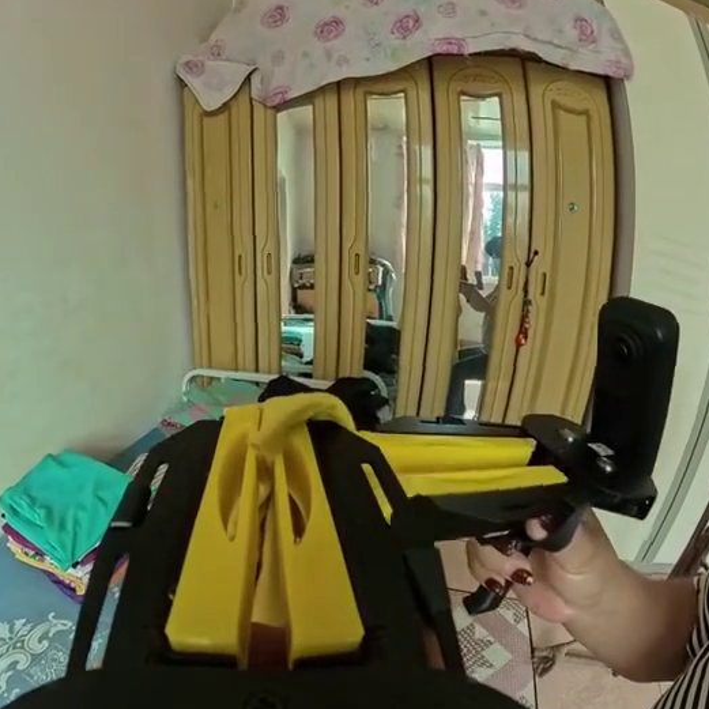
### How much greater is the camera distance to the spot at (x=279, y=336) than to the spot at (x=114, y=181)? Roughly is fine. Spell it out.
forty-six centimetres

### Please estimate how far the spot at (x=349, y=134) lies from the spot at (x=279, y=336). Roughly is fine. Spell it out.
ninety-six centimetres

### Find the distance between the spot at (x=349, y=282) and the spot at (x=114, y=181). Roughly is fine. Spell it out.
one hundred eight centimetres

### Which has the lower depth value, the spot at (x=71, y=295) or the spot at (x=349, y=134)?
the spot at (x=71, y=295)

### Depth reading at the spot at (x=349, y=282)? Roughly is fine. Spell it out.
one hundred sixty-eight centimetres

